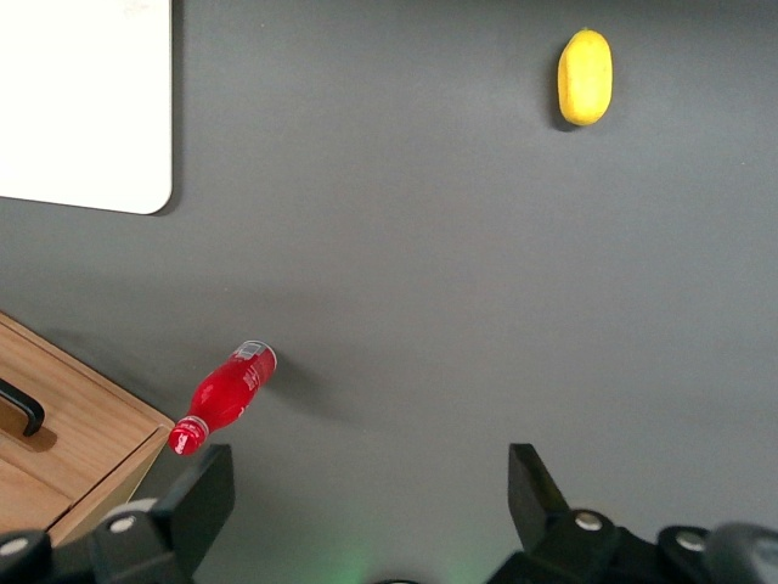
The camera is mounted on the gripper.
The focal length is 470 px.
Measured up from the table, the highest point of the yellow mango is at 4.6 cm.
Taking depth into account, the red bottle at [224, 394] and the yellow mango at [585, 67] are 46.4 cm apart.
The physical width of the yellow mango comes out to 4.9 cm.
